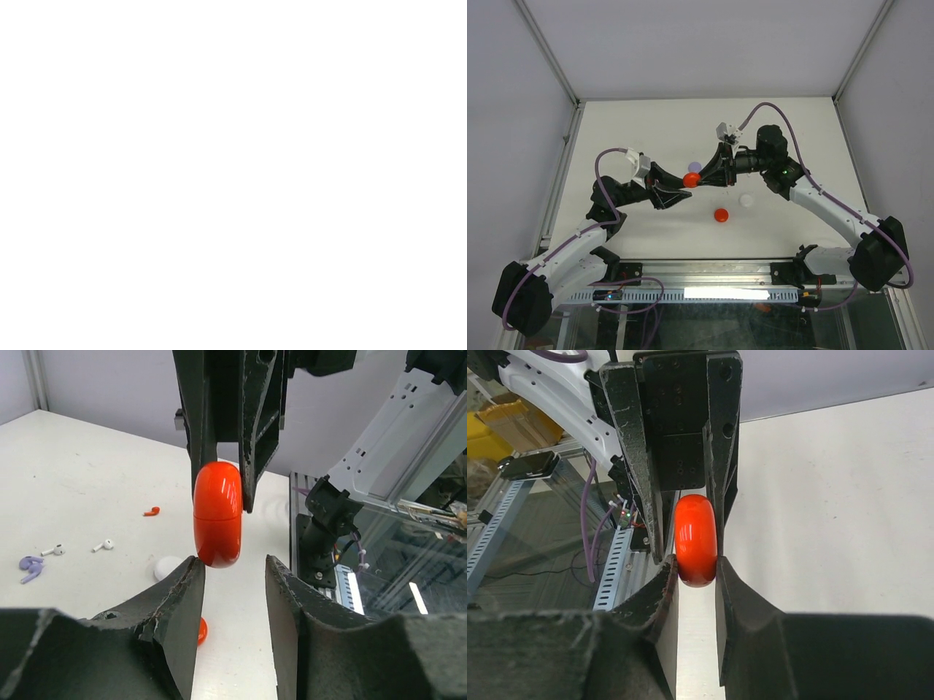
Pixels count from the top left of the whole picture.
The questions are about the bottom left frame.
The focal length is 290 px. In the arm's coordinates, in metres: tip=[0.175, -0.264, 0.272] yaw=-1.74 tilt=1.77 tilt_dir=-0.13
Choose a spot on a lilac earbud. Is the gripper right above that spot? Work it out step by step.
Lilac earbud: pixel (29, 565)
Going straight down, the gripper lands at: (233, 562)
Offset right in the picture ≈ -0.250 m
Offset up in the picture ≈ 0.168 m
Picture right, in the arm's axes = (cos(yaw), sin(yaw)) = (cos(-1.74), sin(-1.74)) = (-0.168, -0.986)
Picture up, in the arm's axes = (-sin(yaw), cos(yaw)) = (0.986, -0.168)
Move = offset right × picture right + offset up × picture up = -0.250 × (-0.168, -0.986) + 0.168 × (0.986, -0.168) = (0.208, 0.218) m
Goal = tip + move = (0.175, -0.264) + (0.208, 0.218) = (0.383, -0.046) m
Length of the move = √(0.208² + 0.218²) = 0.301 m
Lined up (within 0.02 m)? 0.301 ≥ 0.02, so no
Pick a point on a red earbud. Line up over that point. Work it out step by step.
Red earbud: pixel (151, 511)
Going straight down, the gripper lands at: (233, 562)
Offset right in the picture ≈ -0.120 m
Offset up in the picture ≈ 0.340 m
Picture right, in the arm's axes = (cos(yaw), sin(yaw)) = (cos(-1.74), sin(-1.74)) = (-0.168, -0.986)
Picture up, in the arm's axes = (-sin(yaw), cos(yaw)) = (0.986, -0.168)
Move = offset right × picture right + offset up × picture up = -0.120 × (-0.168, -0.986) + 0.340 × (0.986, -0.168) = (0.355, 0.061) m
Goal = tip + move = (0.175, -0.264) + (0.355, 0.061) = (0.530, -0.203) m
Length of the move = √(0.355² + 0.061²) = 0.360 m
Lined up before the move (within 0.02 m)? 0.360 ≥ 0.02, so no
